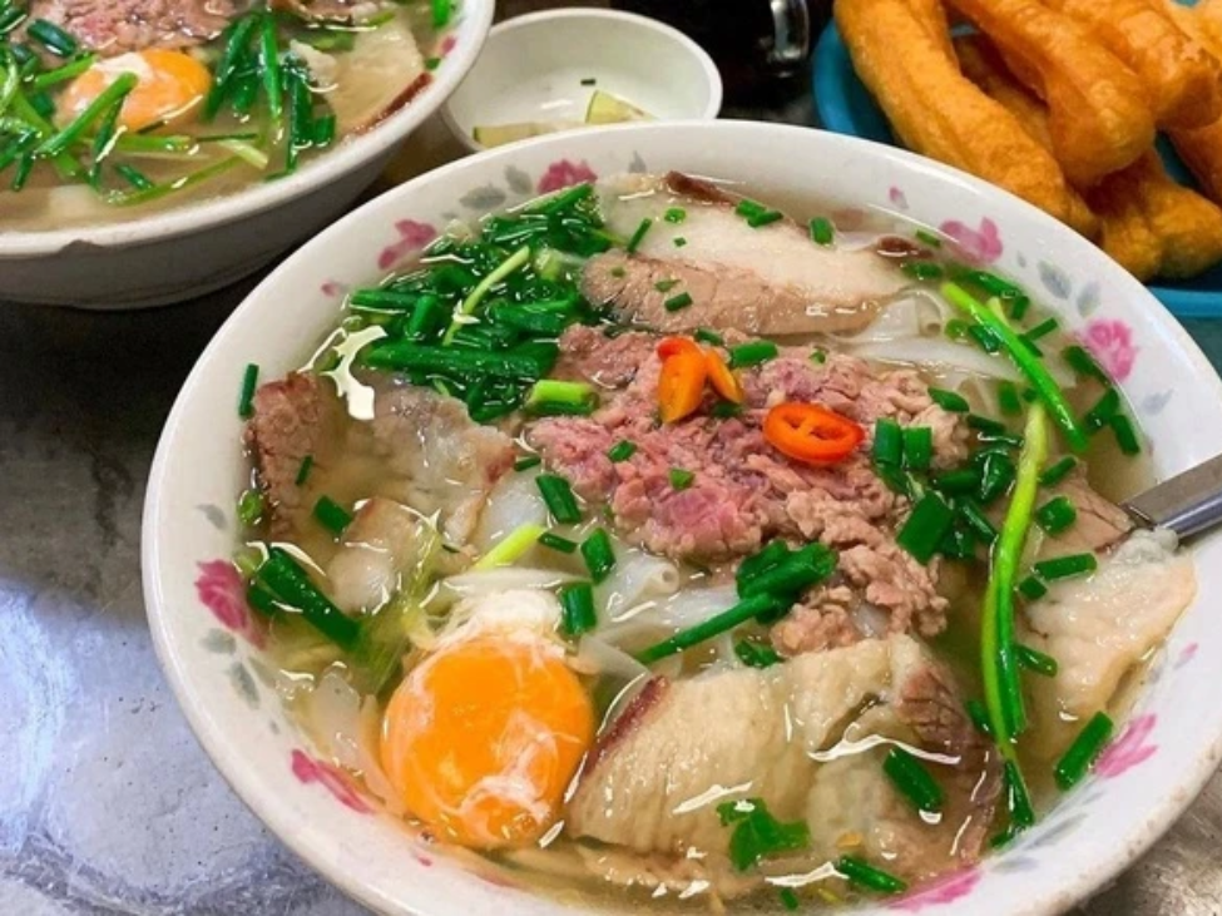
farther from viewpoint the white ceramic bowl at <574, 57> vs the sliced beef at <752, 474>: the white ceramic bowl
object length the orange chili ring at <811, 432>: 2.0 centimetres
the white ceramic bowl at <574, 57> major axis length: 8.0 centimetres
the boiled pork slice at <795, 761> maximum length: 7.4 centimetres
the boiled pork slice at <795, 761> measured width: 3.8 centimetres
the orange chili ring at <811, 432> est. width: 1.2 centimetres
